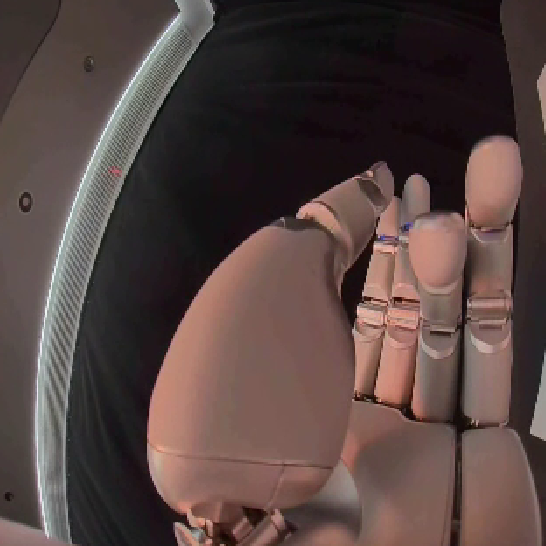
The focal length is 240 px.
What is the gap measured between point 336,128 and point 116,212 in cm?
134.9

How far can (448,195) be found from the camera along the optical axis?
1.588ft

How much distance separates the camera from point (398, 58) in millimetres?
637

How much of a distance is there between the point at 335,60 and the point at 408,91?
0.331m

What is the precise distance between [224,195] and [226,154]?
159mm

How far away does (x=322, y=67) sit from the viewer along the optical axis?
78.7 centimetres

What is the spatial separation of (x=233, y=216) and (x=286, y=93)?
0.445m

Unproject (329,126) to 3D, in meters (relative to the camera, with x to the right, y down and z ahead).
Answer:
(0.173, -0.384, 0.704)

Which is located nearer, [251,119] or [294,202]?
[294,202]

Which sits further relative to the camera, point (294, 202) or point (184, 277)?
point (184, 277)

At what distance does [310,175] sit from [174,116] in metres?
1.078

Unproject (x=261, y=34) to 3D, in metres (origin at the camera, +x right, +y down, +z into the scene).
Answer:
(-0.121, -1.054, 1.082)

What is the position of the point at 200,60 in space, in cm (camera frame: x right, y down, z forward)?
(-56.3, -114.9, 138.8)

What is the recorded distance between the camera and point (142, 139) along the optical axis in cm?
145.4

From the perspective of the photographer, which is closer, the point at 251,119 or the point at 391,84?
the point at 391,84

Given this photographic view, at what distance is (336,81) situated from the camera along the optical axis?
737 millimetres

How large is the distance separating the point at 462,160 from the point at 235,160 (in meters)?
0.784

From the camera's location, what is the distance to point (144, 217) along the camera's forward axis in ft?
3.720

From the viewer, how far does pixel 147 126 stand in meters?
1.469

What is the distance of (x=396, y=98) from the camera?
2.002 ft

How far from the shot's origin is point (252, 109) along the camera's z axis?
3.011ft
